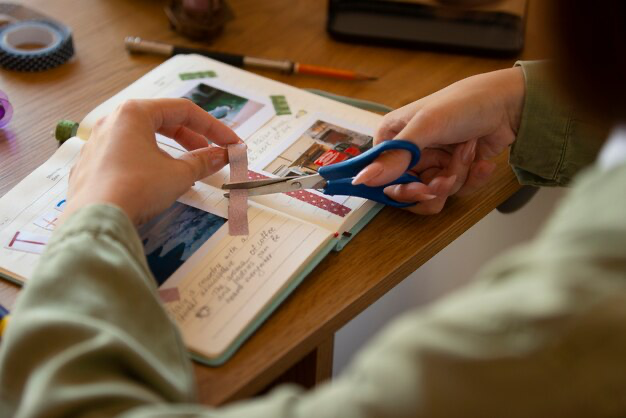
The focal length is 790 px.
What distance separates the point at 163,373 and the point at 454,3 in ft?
2.47

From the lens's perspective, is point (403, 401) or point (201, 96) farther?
point (201, 96)

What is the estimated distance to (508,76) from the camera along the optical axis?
85cm

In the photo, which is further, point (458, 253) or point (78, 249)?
point (458, 253)

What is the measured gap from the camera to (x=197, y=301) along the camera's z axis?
2.26 feet

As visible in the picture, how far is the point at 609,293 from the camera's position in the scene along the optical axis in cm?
42

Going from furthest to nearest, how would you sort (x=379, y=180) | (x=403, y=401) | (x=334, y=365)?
(x=334, y=365) > (x=379, y=180) > (x=403, y=401)

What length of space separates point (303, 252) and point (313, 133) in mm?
204

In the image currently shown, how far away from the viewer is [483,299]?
0.44 m

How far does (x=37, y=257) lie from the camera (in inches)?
28.5

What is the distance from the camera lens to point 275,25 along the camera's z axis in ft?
3.67

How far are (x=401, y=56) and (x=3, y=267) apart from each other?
59 centimetres

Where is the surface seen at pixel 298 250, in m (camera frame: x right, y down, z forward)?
(-0.01, 0.04, 0.74)

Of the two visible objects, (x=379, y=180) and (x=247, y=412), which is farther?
(x=379, y=180)

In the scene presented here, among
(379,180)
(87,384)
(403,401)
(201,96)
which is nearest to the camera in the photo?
(403,401)

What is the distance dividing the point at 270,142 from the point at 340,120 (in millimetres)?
91

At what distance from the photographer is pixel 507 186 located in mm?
873

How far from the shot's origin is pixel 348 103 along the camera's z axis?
0.96 m

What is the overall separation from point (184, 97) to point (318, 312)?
1.18 feet

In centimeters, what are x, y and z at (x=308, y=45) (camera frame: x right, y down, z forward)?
(-1, -22, 108)

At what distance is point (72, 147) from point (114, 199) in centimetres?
21

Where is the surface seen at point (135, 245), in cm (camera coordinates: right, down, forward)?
(-15, 3, 65)

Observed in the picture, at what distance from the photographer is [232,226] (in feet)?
2.51
